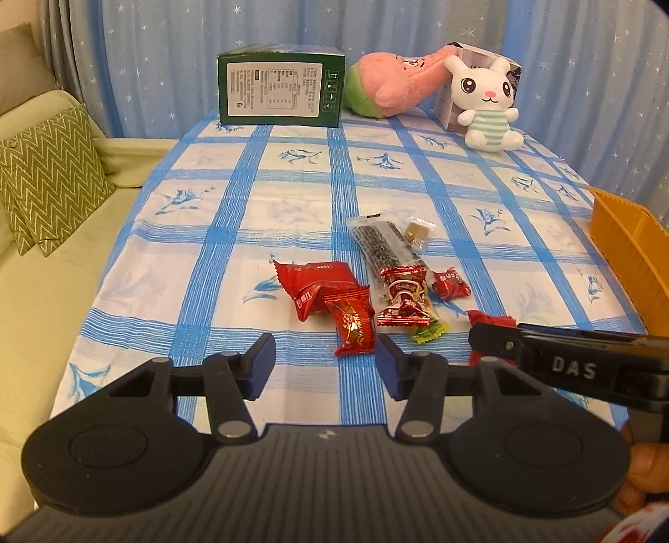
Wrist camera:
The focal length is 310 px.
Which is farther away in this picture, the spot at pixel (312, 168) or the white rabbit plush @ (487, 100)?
The white rabbit plush @ (487, 100).
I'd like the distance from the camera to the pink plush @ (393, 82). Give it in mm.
482 mm.
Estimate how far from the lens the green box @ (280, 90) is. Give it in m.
0.444 m.
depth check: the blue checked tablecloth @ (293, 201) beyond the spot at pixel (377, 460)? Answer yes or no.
Yes.
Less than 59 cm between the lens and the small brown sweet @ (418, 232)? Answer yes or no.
Yes.
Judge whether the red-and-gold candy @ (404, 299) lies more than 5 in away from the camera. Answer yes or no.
Yes.
